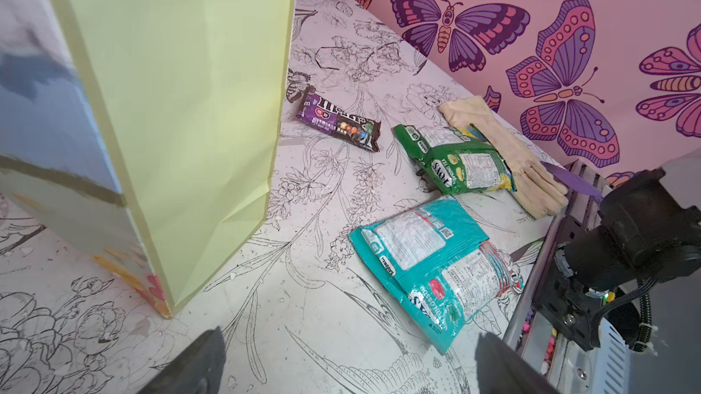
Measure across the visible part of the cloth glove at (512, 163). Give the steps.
True size ≈ 25.0 cm
Endpoints: (453, 101), (559, 213)
Size in pixels = √((559 - 453)² + (213 - 101)²) = 154 px
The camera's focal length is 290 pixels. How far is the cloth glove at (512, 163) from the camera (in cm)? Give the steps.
Distance = focal length · true size / size in pixels = 290 · 25.0 / 154 = 47.1 cm
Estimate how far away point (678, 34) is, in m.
0.444
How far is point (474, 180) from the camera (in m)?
0.392
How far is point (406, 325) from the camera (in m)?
0.277
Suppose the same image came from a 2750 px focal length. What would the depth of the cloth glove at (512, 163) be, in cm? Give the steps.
Distance = focal length · true size / size in pixels = 2750 · 25.0 / 154 = 446.4 cm
